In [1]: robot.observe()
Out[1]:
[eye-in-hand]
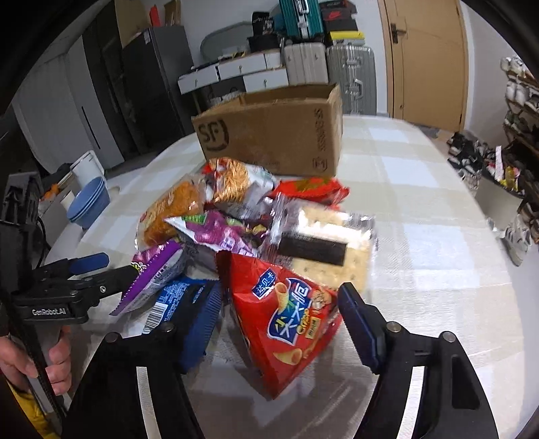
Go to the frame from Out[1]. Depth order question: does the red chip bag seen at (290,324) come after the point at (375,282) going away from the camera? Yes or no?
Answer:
No
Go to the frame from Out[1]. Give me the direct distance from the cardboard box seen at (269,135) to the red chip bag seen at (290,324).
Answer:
9.2 inches
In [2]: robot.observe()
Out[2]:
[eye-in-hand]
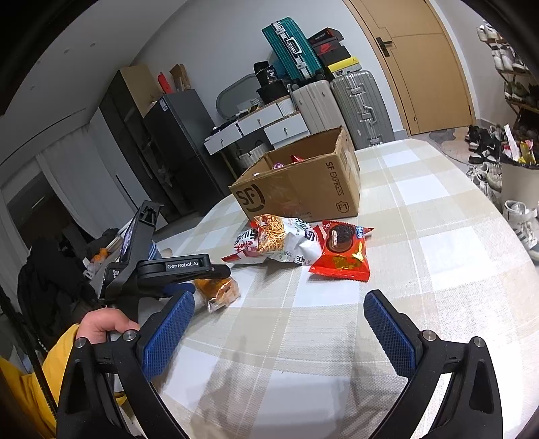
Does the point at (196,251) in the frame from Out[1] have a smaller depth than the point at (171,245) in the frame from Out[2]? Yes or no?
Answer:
Yes
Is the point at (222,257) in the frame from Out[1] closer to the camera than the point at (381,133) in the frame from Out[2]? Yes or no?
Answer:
Yes
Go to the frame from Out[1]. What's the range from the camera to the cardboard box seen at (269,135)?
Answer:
10.1 inches
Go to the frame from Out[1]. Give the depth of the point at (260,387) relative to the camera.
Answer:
4.8 inches
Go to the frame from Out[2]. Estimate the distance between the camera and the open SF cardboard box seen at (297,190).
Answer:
12.9 inches
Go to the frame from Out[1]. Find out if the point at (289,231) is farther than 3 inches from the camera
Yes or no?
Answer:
Yes
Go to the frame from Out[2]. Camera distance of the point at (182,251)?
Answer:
22.2 inches
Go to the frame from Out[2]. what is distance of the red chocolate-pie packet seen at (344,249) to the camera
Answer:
9.3 inches
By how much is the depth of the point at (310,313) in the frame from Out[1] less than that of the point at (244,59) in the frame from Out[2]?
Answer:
61.3 inches
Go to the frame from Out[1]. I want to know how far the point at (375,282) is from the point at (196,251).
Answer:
6.4 inches
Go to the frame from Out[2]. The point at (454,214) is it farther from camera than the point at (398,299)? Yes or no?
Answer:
Yes
